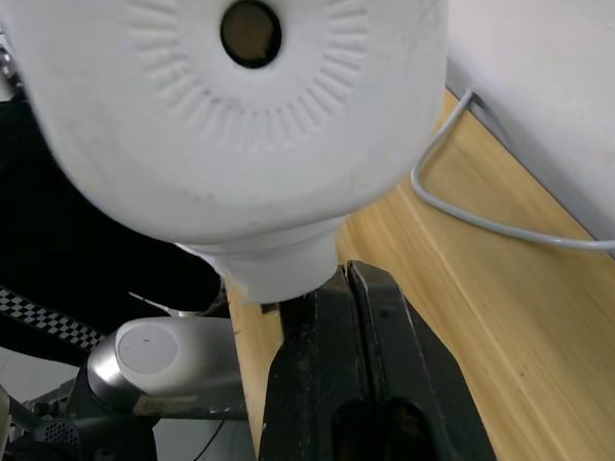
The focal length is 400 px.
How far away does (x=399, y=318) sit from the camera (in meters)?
0.07

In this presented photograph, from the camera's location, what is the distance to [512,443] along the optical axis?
0.24 metres

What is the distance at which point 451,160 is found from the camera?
1.185 feet

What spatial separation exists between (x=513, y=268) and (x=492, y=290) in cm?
2.3

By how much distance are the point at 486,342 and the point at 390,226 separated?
4.83 inches

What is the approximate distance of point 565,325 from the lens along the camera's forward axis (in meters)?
0.26

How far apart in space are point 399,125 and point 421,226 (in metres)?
0.29

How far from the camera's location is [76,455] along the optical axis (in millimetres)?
295

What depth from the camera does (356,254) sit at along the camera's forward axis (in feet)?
1.13

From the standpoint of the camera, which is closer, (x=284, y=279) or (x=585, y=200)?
(x=284, y=279)

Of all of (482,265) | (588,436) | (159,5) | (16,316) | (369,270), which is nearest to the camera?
(159,5)

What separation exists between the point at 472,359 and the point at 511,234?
3.98 inches

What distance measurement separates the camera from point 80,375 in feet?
1.22

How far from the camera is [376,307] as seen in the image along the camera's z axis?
7.0 cm

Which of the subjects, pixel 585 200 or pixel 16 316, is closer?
pixel 585 200

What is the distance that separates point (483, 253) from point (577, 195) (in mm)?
98

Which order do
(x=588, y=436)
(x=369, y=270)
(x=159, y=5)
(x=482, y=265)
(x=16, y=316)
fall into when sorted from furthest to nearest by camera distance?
(x=16, y=316) → (x=482, y=265) → (x=588, y=436) → (x=369, y=270) → (x=159, y=5)

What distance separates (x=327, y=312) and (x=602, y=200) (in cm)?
31.2

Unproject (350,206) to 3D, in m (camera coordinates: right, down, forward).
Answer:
(0.006, -0.003, 0.059)

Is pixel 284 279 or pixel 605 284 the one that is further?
pixel 605 284

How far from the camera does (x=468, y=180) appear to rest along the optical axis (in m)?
0.34

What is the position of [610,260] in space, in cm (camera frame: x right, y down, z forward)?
(21.2, 2.1, 27.0)

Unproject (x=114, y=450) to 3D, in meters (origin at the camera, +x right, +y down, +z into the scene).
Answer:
(-0.153, 0.174, 0.312)
